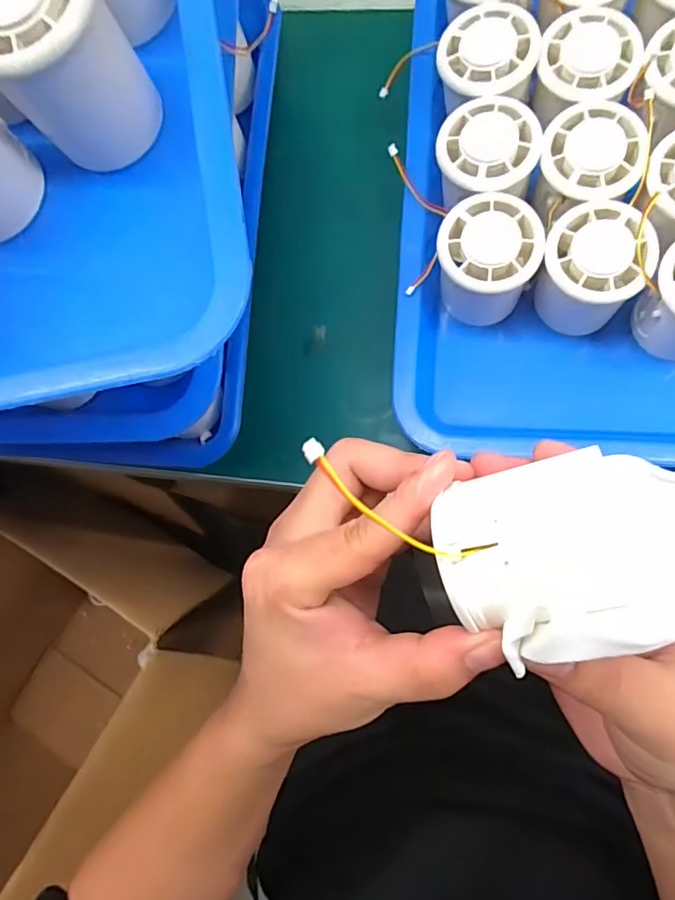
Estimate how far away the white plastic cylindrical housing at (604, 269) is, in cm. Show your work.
Opposite edges: (588, 202), (588, 336)
Real size ≈ 7.8 cm
Apparent size = 336 − 202 = 134 px
Focal length ≈ 510 px
Depth = focal length × real size / apparent size = 510 × 7.8 / 134 = 29.7 cm
